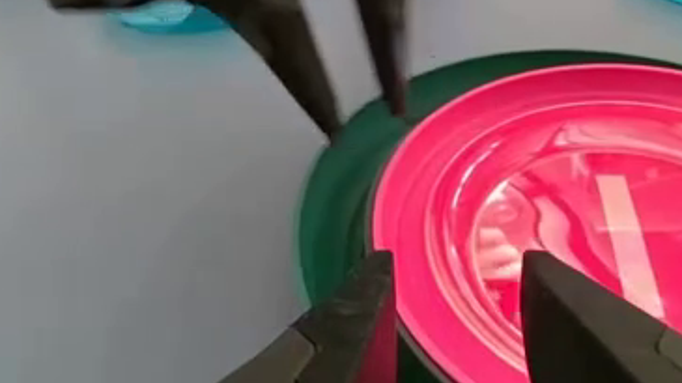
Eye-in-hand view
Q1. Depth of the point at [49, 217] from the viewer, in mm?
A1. About 290 millimetres.

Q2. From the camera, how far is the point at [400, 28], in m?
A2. 0.20 metres or so.

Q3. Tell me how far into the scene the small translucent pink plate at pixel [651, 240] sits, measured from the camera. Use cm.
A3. Looks like 22 centimetres.

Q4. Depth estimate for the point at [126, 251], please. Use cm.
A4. Looks like 27 centimetres.

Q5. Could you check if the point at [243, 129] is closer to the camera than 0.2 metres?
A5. no

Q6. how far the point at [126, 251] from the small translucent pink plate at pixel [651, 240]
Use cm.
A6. That's roughly 22 centimetres.

